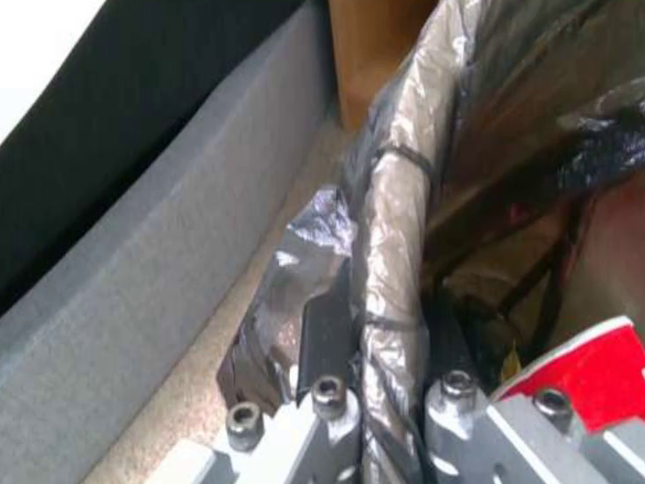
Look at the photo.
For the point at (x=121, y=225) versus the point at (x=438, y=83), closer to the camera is the point at (x=438, y=83).
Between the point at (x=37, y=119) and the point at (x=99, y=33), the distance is 7.6 cm.
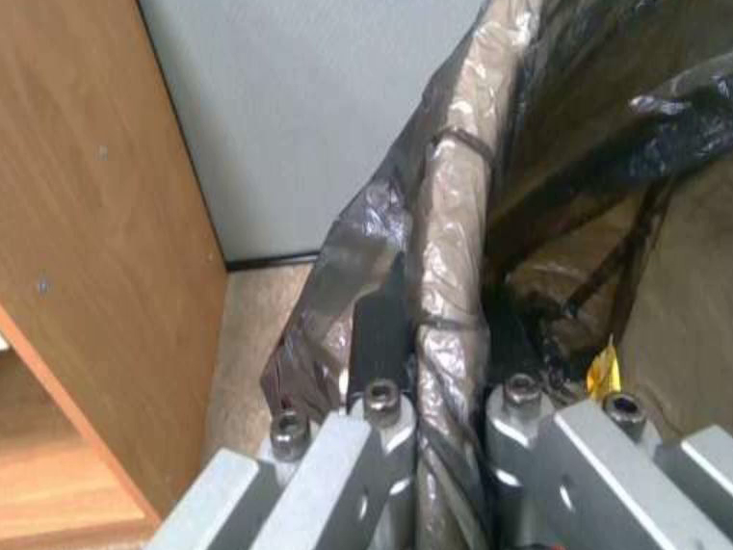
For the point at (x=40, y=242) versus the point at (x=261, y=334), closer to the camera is the point at (x=40, y=242).
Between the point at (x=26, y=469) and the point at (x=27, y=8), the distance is 36.7 cm.
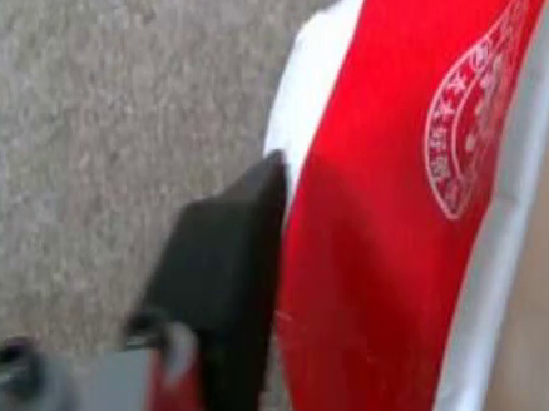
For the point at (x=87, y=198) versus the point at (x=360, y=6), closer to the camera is the point at (x=360, y=6).
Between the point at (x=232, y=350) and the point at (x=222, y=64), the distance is 9.9 cm.
